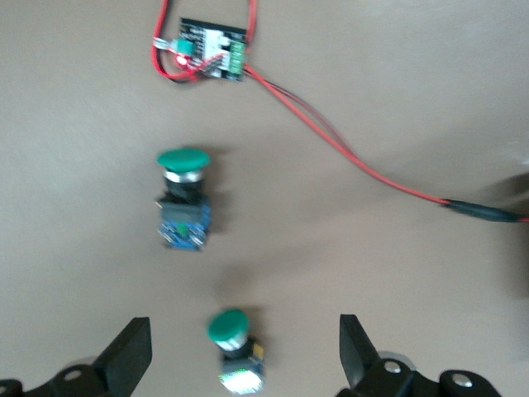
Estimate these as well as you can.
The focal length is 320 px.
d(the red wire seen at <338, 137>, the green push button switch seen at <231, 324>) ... 19.0 centimeters
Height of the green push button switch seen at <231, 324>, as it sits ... 3.2 centimeters
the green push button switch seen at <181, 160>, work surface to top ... 2.9 centimeters
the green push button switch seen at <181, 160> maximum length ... 3.9 centimeters
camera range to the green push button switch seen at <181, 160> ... 24.1 centimeters
